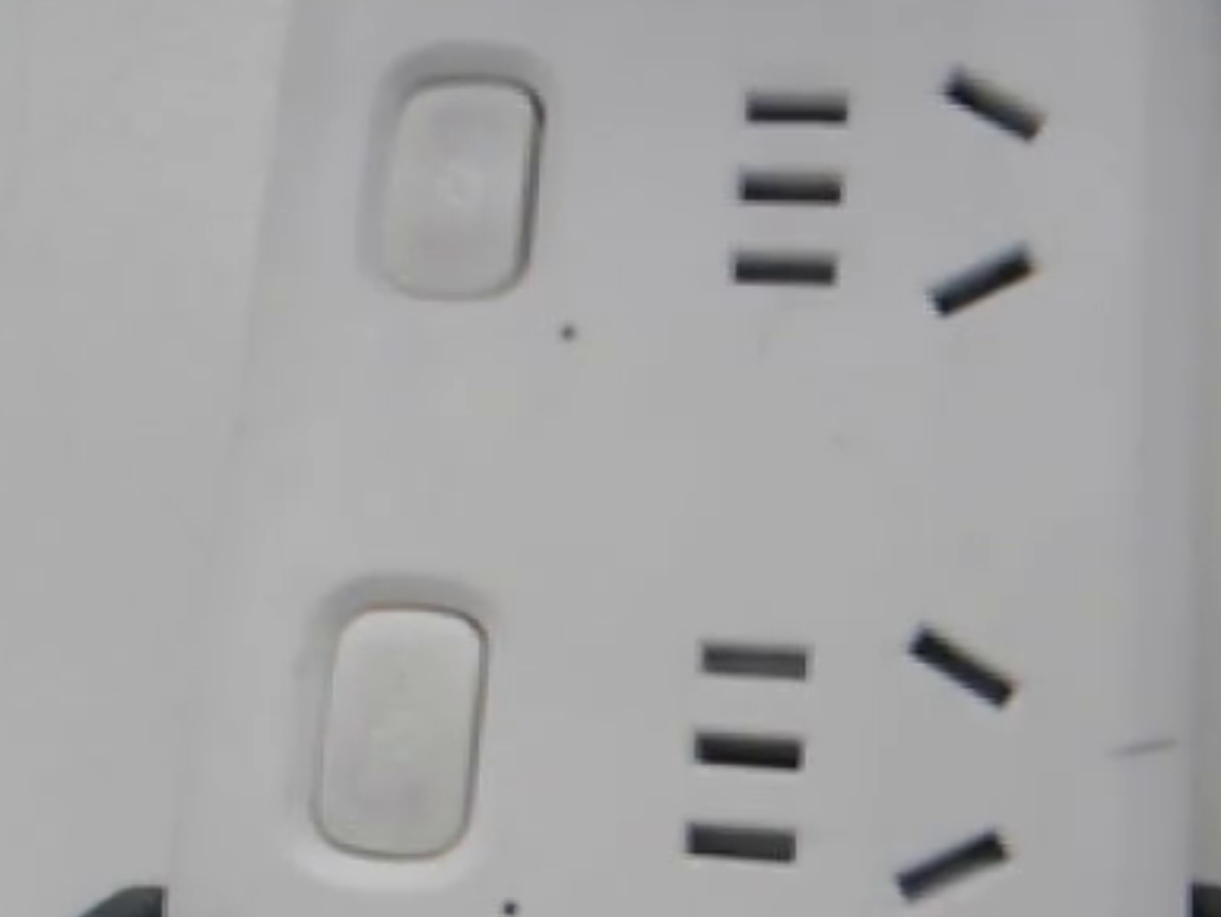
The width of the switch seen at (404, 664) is 1 centimeter.
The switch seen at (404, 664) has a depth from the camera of 11 centimeters.
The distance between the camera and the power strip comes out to 10 centimeters.
